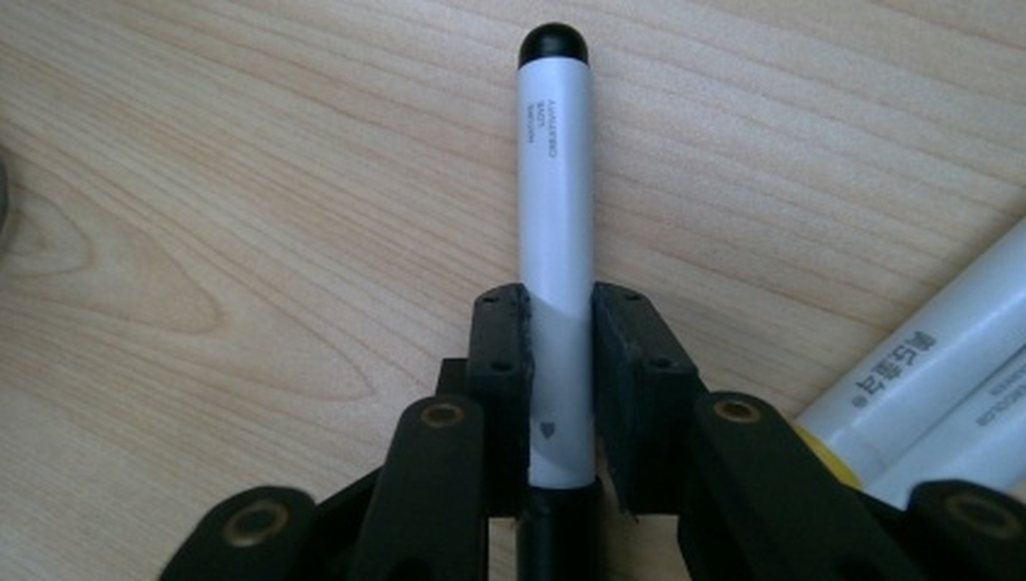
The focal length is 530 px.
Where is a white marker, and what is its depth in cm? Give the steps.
Location: (552, 78)
Edges: (521, 256), (592, 256)
Size in the image = 592 - 521 = 71 px
Real size ≈ 1.2 cm
Depth = focal length * real size / size in the image = 530 * 1.2 / 71 = 9.0 cm
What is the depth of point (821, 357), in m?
0.108
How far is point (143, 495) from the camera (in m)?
0.121
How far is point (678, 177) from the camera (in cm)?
11.2
